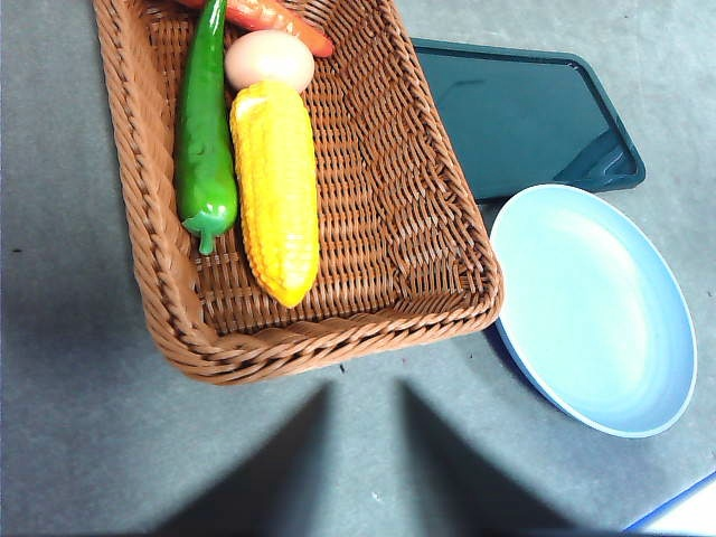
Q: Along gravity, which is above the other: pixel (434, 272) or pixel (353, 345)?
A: It's pixel (353, 345).
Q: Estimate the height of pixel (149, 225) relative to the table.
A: Its height is 0.065 metres.
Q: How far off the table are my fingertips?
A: The tips are 0.174 metres up.
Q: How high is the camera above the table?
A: It's 0.287 metres up.
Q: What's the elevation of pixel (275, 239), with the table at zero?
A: It's 0.049 metres up.
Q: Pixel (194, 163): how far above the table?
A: It's 0.047 metres up.
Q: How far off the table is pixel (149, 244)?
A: Its height is 0.066 metres.
